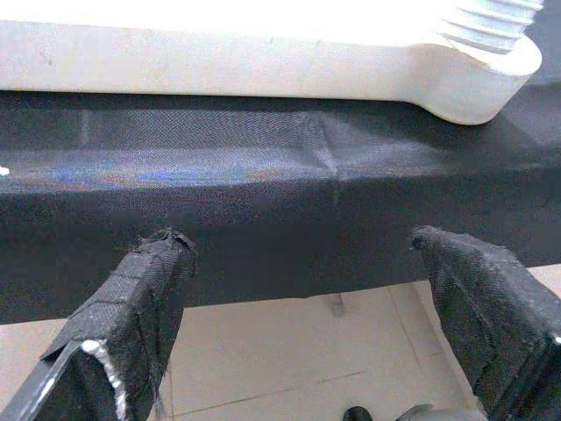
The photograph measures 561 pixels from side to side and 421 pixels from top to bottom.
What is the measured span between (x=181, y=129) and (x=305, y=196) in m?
0.070

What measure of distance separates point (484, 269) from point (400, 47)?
0.140 meters

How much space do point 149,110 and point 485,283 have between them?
0.166 meters

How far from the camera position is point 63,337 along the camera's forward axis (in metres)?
0.061

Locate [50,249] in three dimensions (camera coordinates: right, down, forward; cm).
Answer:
(-11.0, 1.9, 16.9)

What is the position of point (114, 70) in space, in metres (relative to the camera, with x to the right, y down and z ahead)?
(-0.080, -0.067, 0.169)

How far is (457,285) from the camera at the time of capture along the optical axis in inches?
3.33

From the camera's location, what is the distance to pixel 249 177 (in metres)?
0.164

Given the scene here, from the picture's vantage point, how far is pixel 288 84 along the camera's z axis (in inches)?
7.43

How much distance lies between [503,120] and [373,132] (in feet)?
0.287

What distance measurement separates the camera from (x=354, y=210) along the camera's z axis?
0.606 feet

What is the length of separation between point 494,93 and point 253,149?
0.132m

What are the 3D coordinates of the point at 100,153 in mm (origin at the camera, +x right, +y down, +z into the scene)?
(-82, -25, 160)

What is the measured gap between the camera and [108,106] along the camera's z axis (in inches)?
7.02

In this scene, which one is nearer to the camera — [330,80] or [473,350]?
[473,350]

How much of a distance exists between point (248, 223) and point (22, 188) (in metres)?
0.097

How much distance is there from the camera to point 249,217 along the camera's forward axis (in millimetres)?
176

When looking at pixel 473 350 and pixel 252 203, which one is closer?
pixel 473 350

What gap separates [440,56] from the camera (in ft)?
0.597

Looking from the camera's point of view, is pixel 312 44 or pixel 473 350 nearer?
pixel 473 350

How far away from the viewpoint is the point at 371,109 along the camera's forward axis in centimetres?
20.6
